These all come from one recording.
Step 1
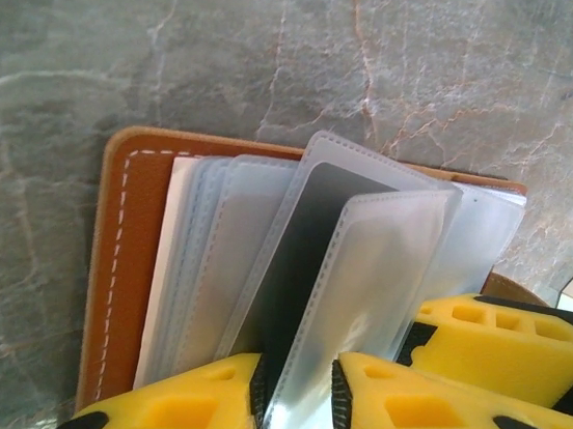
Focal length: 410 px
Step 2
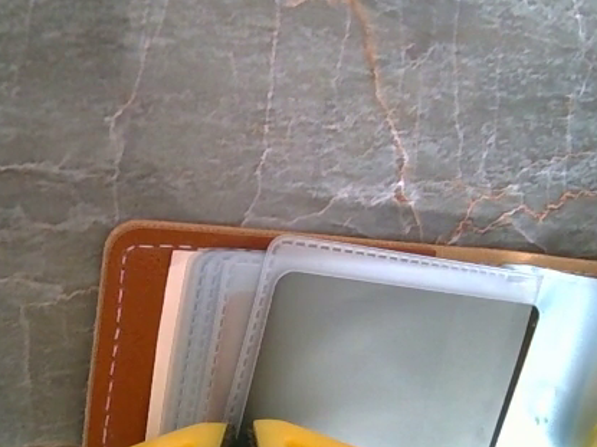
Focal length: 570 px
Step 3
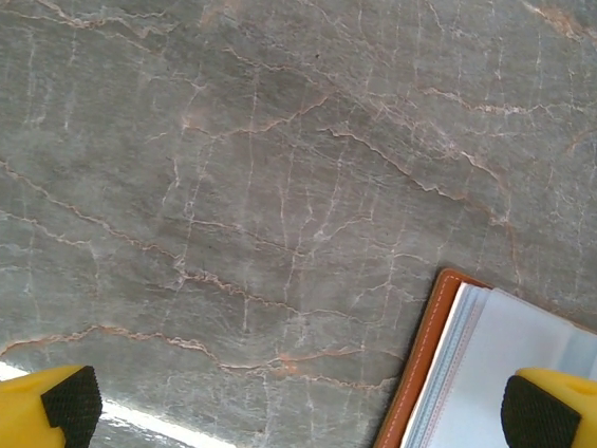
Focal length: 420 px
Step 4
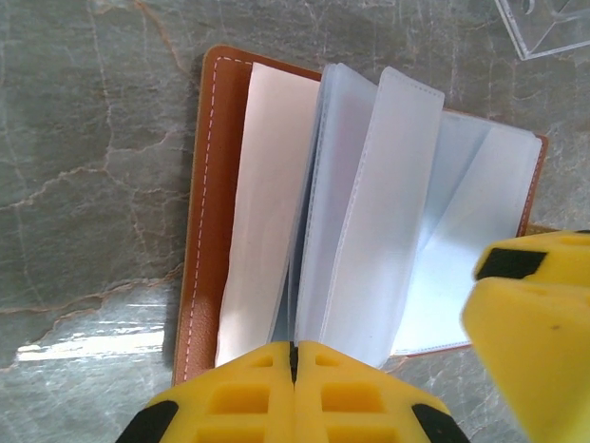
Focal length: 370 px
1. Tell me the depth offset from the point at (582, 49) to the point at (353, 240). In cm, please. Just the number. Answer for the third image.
-3.0
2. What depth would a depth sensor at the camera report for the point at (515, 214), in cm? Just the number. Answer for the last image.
17.4
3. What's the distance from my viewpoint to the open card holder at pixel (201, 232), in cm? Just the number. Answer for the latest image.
10.8
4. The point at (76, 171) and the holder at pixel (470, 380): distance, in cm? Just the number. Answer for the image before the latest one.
18.6
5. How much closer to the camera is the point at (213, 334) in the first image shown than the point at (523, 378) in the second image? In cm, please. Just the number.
3.9
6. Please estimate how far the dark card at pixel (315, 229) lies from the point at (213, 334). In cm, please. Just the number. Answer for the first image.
3.0
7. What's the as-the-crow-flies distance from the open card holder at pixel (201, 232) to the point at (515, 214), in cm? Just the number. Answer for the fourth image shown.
14.5
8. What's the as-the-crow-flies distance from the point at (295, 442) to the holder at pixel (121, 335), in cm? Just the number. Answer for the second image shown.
3.0
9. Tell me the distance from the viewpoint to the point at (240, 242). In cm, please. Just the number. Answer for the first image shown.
7.7
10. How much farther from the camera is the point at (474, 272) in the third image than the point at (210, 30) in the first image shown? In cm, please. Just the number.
13.1
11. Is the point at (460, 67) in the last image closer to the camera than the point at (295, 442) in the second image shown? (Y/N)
N
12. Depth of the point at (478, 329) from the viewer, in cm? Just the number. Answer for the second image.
11.2
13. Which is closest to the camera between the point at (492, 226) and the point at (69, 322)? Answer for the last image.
point at (69, 322)
